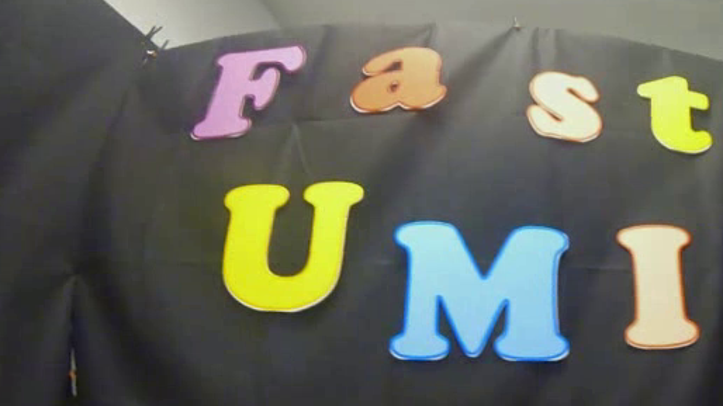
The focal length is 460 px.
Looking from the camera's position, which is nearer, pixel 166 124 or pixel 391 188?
pixel 391 188

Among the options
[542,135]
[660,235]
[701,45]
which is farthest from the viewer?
[701,45]

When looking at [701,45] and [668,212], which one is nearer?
[668,212]

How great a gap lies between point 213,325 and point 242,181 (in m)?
0.372

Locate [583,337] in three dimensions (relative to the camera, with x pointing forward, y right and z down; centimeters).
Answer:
(77.3, 42.2, 29.2)

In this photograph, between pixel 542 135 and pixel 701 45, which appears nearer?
pixel 542 135

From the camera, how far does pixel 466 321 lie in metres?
0.830

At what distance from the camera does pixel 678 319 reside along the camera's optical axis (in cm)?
74.5

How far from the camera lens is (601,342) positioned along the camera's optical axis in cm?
76.1

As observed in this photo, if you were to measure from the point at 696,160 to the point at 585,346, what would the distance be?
603 millimetres

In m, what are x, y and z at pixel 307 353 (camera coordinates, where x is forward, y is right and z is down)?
(0.864, -0.118, 0.325)

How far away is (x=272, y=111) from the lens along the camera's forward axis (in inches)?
46.01

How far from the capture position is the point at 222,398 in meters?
0.855

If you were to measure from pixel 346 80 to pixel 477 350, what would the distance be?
82.2 centimetres

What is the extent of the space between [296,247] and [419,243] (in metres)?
0.262

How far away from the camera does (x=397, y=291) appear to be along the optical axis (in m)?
0.885

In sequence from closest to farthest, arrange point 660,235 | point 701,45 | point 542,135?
point 660,235, point 542,135, point 701,45

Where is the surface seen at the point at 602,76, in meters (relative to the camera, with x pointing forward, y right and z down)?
(1.053, 0.573, -0.415)

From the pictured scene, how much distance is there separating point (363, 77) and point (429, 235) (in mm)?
531

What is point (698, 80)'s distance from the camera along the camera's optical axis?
1003 millimetres

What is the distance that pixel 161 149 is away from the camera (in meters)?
1.192

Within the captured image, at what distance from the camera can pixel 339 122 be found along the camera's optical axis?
1107 mm

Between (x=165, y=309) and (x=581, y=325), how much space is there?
2.972 feet
